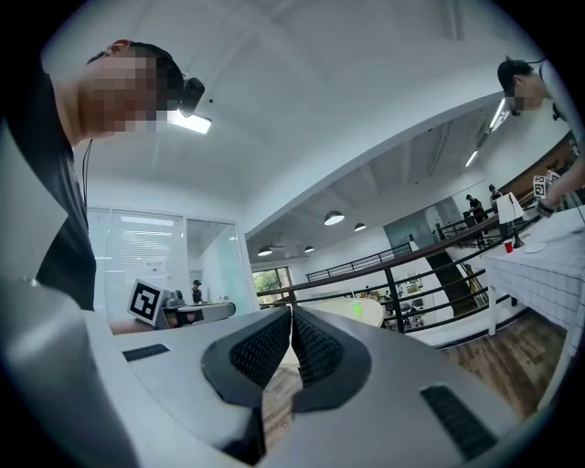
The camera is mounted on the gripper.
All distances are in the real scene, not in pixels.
Say how far pixel <260, 201> is from pixel <280, 114>. Roughly is fine. Say it as you would aloud.
=> One hundred fifty-nine centimetres
Looking at this photo, is pixel <260, 201> or pixel <332, 175> farther from where the picture was taken?
=> Pixel <260, 201>
What depth would a depth sensor at the camera report for pixel <188, 168>? Roughly is fine. Say it as you would aloud.
=> Two hundred eleven centimetres
